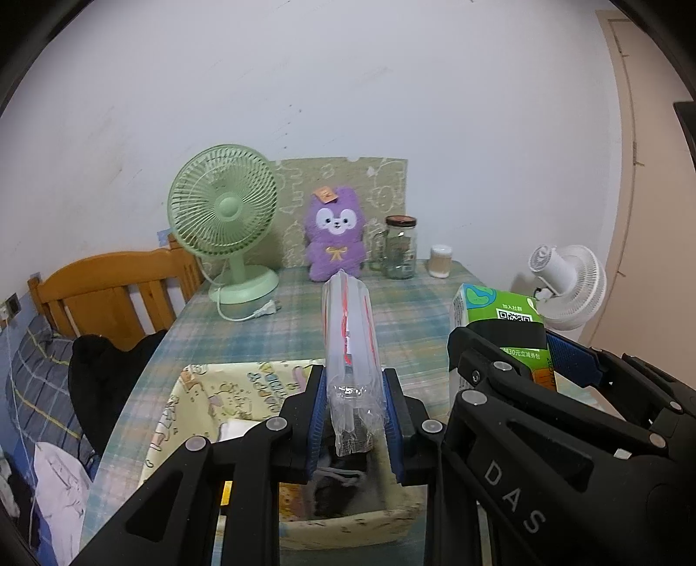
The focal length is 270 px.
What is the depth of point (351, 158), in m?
0.582
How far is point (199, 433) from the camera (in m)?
0.211
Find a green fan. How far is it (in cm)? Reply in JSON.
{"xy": [223, 197], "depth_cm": 39.2}
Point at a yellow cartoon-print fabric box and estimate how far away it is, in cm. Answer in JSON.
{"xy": [209, 394], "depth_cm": 24.0}
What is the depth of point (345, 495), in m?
0.181
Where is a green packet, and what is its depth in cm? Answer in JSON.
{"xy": [474, 301], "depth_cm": 13.3}
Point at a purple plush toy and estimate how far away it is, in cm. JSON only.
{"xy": [334, 224], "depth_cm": 57.6}
